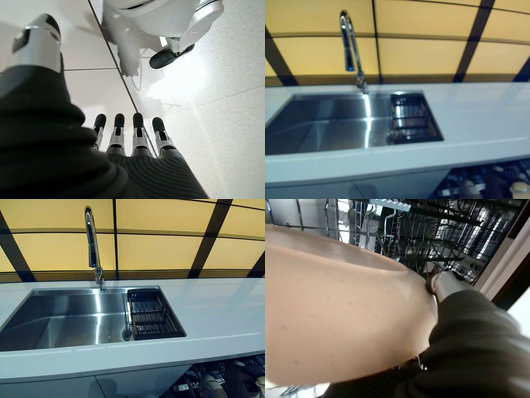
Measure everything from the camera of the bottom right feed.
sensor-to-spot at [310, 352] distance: 56 millimetres
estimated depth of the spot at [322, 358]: 58 millimetres
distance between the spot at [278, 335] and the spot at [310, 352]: 14 millimetres
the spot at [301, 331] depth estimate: 56 millimetres
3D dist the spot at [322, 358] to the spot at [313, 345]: 7 millimetres
